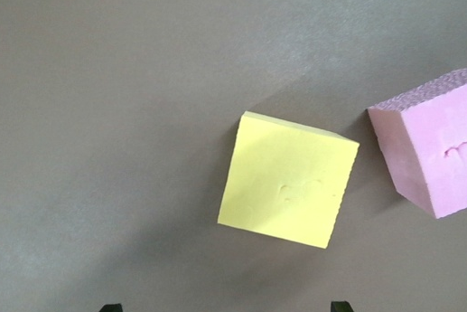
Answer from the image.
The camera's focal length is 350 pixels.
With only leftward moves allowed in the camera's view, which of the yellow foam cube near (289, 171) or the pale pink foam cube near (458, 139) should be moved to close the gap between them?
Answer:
The pale pink foam cube.
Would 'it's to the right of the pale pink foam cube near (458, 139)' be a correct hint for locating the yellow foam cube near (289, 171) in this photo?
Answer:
No.
